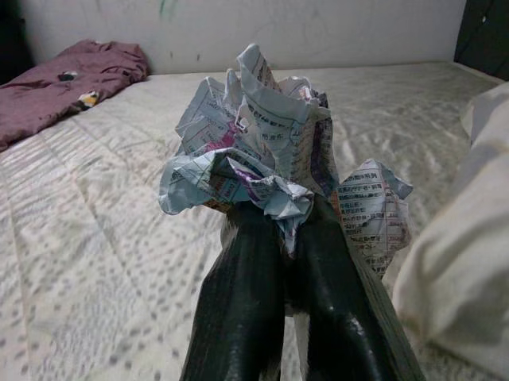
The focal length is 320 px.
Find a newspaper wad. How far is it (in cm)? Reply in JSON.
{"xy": [255, 132], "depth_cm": 8.5}
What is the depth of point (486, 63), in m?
1.00
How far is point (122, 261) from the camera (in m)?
0.37
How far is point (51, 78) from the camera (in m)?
1.16
